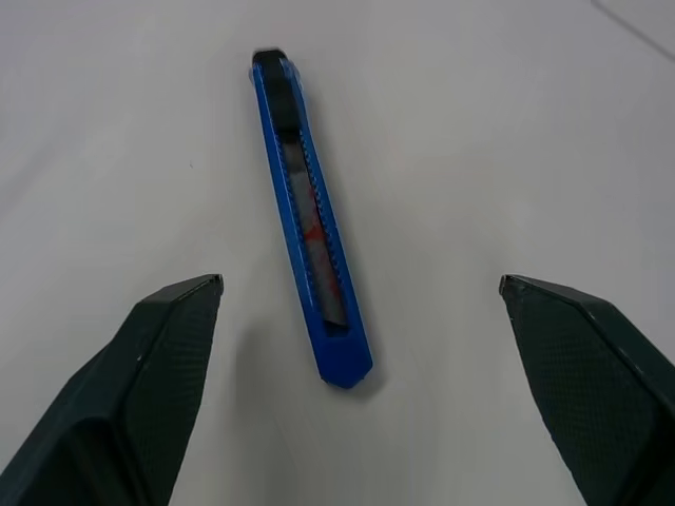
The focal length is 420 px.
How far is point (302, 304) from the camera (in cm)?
11.4
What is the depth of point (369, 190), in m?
0.139
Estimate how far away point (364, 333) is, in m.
0.112
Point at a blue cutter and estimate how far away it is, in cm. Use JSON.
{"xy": [333, 322], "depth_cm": 11.1}
